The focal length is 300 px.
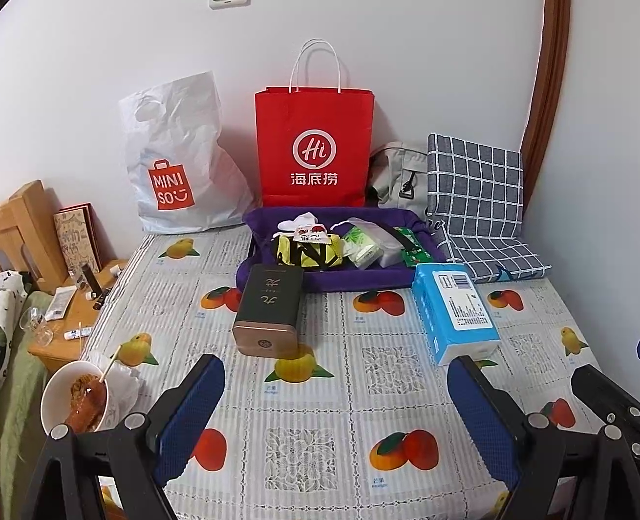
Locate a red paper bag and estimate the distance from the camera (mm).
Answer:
(314,146), 564 mm

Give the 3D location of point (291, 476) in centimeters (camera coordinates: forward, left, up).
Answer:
(26.1, 3.4, -23.1)

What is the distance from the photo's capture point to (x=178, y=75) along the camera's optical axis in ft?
1.763

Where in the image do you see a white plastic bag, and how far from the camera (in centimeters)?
[179,156], 46.6 centimeters

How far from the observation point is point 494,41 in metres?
0.507

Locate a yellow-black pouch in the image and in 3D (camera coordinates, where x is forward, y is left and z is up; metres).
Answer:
(309, 251), at (0.498, 0.017, 0.013)

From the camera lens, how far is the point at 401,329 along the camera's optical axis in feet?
1.409

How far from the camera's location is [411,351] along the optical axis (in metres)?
0.399

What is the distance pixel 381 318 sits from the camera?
44.6 centimetres

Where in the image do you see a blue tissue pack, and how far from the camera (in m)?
[456, 310], 0.381 m

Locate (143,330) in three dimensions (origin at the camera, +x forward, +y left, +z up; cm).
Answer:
(40.4, 27.9, -10.6)

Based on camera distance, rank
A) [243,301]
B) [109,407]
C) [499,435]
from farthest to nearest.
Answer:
[243,301] → [109,407] → [499,435]

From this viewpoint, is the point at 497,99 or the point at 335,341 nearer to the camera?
the point at 335,341

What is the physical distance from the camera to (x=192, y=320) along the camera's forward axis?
427 millimetres

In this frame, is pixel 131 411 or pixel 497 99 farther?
pixel 497 99

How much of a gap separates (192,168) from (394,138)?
0.472m

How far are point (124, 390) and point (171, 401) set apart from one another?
336 millimetres

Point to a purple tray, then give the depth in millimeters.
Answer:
(326, 279), 466 millimeters

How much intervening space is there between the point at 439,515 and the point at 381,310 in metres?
0.312

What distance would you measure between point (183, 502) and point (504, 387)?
0.439 m

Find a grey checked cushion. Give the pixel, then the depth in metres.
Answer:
(478, 200), 0.578 metres

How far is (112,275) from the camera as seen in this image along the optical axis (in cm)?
74.2

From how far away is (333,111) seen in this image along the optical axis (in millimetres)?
523
